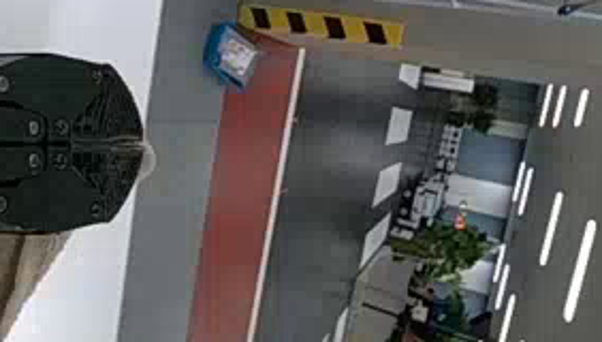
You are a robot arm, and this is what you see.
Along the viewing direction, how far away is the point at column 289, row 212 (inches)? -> 144.1 in
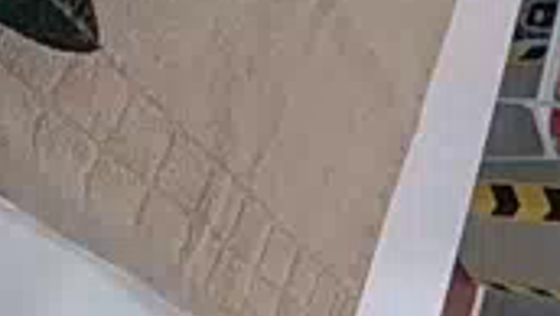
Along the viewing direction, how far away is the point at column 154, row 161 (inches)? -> 12.8 in
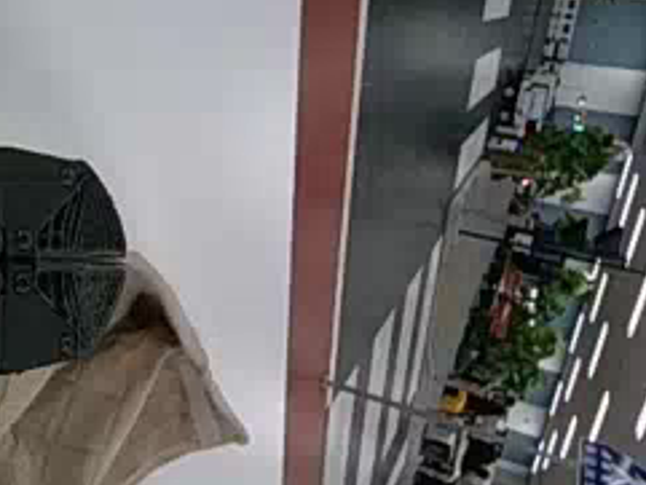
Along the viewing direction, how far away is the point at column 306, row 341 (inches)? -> 133.7 in
